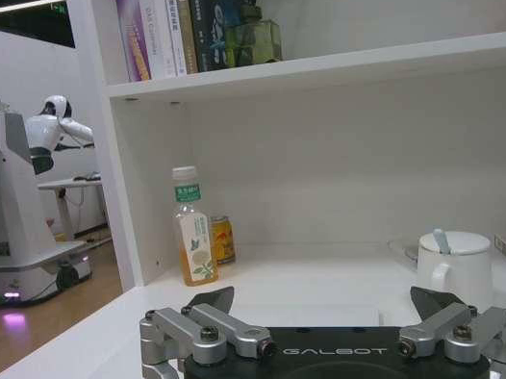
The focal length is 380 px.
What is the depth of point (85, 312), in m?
2.32
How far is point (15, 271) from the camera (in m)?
2.41
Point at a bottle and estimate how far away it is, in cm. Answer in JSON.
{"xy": [198, 264], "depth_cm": 64.4}
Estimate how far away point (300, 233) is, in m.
0.83
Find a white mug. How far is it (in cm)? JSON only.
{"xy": [461, 271], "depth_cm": 44.0}
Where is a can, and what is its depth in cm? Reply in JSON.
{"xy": [221, 226], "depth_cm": 72.3}
